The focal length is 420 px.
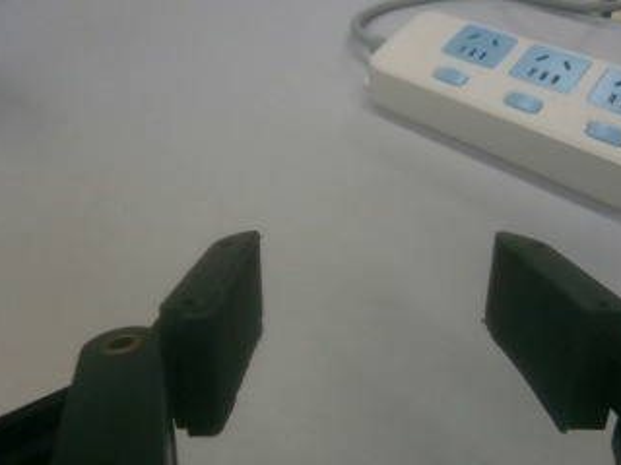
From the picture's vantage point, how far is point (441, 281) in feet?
0.633

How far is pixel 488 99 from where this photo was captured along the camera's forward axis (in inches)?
8.45

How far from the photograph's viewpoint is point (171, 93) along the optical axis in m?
0.303

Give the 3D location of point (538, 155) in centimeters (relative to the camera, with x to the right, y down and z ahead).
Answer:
(11.7, -3.9, 20.8)

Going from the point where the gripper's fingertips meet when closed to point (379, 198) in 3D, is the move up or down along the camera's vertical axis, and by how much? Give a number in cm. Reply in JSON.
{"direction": "up", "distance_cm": 2.5}

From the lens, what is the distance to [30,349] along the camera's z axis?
8.07 inches

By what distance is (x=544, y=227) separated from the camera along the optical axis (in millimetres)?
201

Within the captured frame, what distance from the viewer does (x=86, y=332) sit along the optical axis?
206 mm

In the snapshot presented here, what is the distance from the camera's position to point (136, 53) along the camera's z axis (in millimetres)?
338

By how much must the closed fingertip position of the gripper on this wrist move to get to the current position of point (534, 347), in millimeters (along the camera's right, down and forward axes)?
(27, 16, -33)

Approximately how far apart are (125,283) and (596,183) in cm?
23.9

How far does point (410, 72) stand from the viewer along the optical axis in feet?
0.771

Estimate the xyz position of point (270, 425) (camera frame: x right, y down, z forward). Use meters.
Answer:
(-0.016, 0.077, 0.169)

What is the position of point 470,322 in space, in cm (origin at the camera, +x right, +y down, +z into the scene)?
(7.0, 4.0, 18.0)

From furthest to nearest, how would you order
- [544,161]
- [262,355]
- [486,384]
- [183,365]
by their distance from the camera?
[544,161] → [262,355] → [486,384] → [183,365]

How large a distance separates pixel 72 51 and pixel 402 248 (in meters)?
0.316

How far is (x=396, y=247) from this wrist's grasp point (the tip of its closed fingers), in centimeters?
9.9

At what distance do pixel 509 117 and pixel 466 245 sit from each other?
69mm

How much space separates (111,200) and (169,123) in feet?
0.219

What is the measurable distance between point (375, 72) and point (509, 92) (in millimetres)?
75

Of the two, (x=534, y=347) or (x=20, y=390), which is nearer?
(x=534, y=347)

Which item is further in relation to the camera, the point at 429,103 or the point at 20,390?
the point at 429,103

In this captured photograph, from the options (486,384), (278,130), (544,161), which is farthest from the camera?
(278,130)

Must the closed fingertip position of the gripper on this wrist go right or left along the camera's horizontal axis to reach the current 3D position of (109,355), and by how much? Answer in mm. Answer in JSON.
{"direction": "left", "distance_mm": 47}

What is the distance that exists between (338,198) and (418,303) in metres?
0.073

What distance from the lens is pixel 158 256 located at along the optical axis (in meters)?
0.225
